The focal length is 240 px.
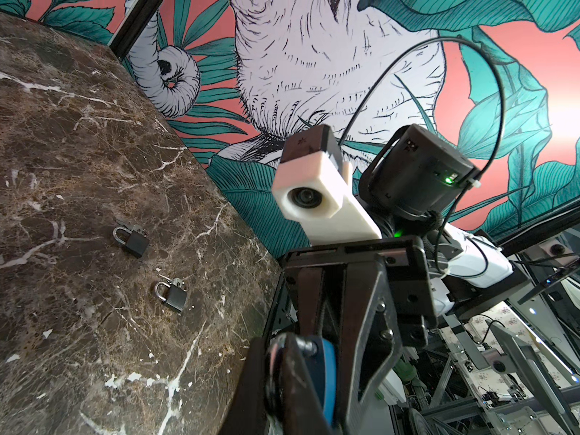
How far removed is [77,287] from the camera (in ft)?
0.881

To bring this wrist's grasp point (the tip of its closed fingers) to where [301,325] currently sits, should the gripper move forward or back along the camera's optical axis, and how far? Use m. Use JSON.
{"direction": "forward", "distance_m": 0.056}

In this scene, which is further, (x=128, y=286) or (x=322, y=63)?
(x=322, y=63)

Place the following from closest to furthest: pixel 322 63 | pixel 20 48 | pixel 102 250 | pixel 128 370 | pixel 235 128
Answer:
pixel 128 370, pixel 102 250, pixel 20 48, pixel 322 63, pixel 235 128

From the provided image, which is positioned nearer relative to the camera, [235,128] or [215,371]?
[215,371]

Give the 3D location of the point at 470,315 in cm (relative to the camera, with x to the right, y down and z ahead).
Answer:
(29.9, 15.3, 43.7)

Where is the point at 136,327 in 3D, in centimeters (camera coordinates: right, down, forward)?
(-19.7, 13.1, 30.1)

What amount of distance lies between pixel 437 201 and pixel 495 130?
55.2cm

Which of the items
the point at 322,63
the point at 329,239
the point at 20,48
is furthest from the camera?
the point at 322,63

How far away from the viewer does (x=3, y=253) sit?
9.00 inches

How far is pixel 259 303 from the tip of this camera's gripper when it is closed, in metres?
0.468

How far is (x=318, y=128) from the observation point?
0.481 feet

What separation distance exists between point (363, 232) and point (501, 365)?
0.780m

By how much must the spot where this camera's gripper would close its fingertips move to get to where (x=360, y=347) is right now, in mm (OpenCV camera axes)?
(44, 16, 39)

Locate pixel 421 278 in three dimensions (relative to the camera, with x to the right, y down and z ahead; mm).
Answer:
(84, 37, 165)

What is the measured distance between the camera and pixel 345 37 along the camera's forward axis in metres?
0.566

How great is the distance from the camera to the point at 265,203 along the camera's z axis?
731mm

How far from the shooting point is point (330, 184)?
0.130 metres

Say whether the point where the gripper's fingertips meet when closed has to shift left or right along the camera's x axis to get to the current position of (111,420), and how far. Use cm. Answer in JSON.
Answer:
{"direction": "left", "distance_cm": 17.3}

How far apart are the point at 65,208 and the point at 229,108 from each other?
1.524 ft

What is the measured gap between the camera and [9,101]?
30.4 centimetres

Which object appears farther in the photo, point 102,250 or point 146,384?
point 102,250

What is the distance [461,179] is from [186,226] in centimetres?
43.9

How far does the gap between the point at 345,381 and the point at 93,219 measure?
0.369m

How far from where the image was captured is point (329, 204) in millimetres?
137

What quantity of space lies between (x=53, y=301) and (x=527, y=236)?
943mm

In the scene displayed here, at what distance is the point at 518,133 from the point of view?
595 millimetres
